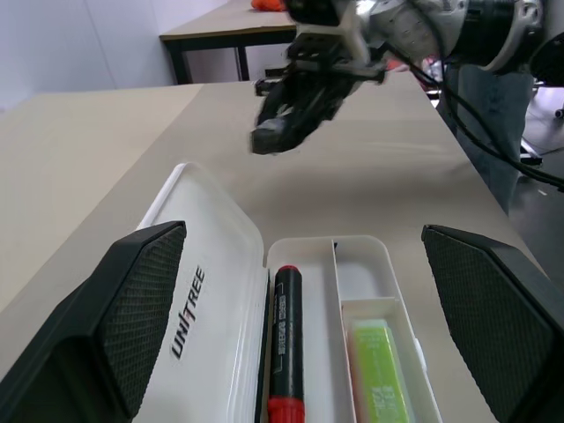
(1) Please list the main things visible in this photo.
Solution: Gripper fingers, open white case, black-and-red pen-like object, green object, robotic arm, tables
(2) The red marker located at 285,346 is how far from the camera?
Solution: Maybe 20.3 centimetres.
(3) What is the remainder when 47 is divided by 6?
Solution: The remainder is 5.
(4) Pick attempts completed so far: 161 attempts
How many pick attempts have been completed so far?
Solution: A total of 161 attempts have been completed so far.
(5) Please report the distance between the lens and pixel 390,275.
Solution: 24.6 centimetres from the camera.
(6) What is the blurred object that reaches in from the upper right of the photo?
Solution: It appears to be a robotic arm with cables running along it.
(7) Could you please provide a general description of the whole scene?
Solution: An open white case with compartments rests on a pale tabletop between two dark gripper fingers, and it holds a black-and-red pen-like object and a bright green object. A blurred robotic arm extends over the table from the upper right. Another table and a pale wall can be seen in the background.
